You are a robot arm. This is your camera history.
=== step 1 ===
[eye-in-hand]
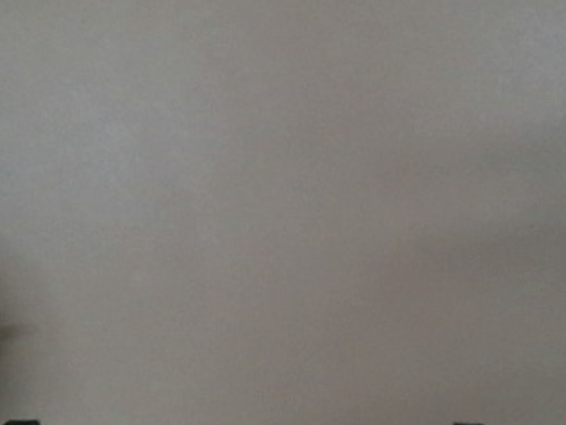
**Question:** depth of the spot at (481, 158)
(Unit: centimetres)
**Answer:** 58.6 centimetres

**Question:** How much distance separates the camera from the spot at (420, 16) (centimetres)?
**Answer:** 57.6 centimetres

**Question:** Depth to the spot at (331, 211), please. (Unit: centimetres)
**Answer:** 59.3 centimetres

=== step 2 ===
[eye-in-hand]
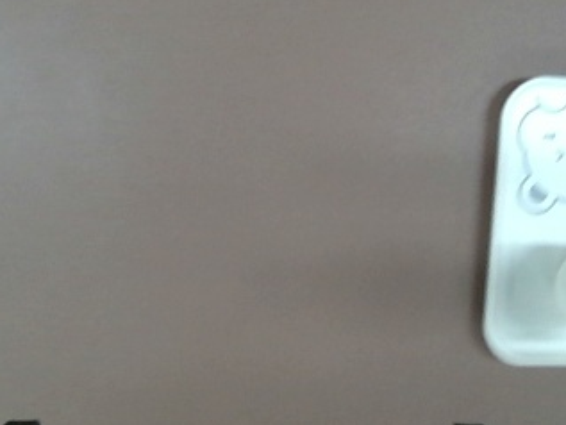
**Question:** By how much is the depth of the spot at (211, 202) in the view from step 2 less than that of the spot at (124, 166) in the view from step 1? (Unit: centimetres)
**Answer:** 8.1 centimetres

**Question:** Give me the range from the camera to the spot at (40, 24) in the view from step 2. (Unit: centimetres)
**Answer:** 48.7 centimetres

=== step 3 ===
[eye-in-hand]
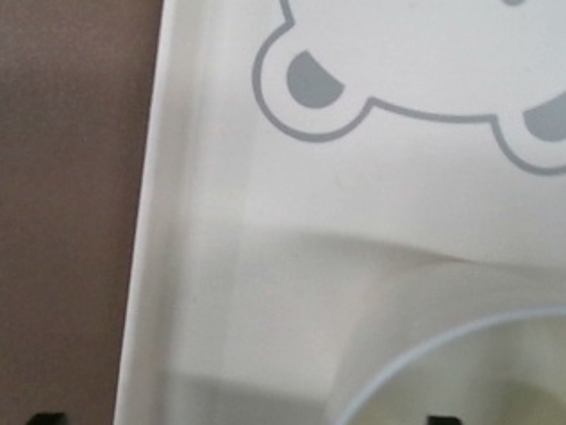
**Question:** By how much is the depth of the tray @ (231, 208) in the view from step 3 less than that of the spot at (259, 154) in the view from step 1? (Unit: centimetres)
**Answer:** 40.7 centimetres

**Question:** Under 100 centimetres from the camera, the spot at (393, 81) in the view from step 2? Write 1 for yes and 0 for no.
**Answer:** 1

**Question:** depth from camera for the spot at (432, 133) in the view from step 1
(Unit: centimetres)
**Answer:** 58.5 centimetres

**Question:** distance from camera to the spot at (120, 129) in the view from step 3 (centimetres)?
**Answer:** 18.5 centimetres

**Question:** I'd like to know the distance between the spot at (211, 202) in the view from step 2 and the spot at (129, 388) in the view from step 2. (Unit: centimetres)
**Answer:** 15.3 centimetres

